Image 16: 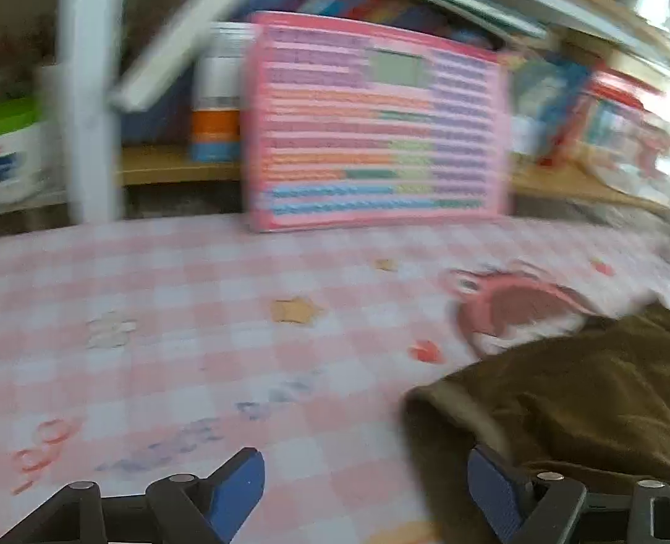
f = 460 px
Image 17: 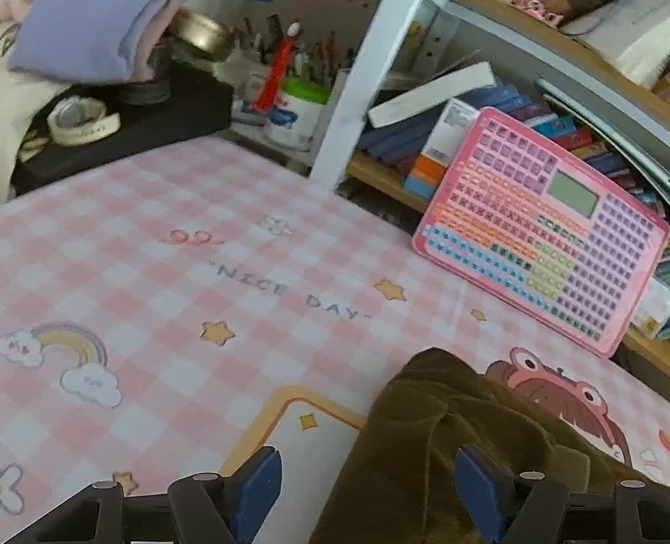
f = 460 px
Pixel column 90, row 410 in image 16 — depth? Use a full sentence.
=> Pixel column 90, row 410 in image 16 appears at a camera distance of 23.8 cm.
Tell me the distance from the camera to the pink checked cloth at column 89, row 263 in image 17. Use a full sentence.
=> From where the picture was taken, the pink checked cloth at column 89, row 263 in image 17 is about 34.2 cm away.
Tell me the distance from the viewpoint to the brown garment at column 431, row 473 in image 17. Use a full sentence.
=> The range from the camera to the brown garment at column 431, row 473 in image 17 is 21.9 cm.
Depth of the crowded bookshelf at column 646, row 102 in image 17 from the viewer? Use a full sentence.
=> The z-distance from the camera to the crowded bookshelf at column 646, row 102 in image 17 is 43.3 cm.
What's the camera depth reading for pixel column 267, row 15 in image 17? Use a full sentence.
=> The camera depth at pixel column 267, row 15 in image 17 is 85.3 cm.
